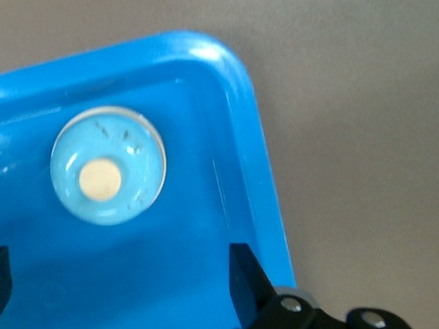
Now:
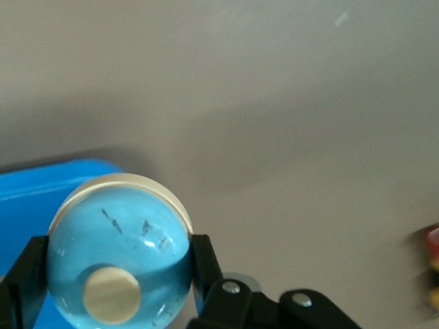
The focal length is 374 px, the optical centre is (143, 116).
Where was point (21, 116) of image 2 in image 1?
out of view
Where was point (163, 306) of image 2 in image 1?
moved
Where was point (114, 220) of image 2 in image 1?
moved
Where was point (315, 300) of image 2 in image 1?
on the gripper
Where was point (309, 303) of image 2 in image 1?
on the gripper
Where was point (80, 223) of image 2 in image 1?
moved
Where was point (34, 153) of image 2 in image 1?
[76, 46]
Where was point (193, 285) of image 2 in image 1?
on the gripper
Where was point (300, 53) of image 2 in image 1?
out of view
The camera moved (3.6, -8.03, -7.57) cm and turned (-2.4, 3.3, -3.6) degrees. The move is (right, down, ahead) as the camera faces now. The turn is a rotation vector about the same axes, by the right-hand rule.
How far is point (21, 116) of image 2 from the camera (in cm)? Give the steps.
Same point in image 1: out of view, so can't triangulate
Depth ≈ 28.3 cm
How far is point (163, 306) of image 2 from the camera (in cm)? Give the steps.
Same point in image 1: it moved, so can't triangulate
Depth ≈ 13.0 cm
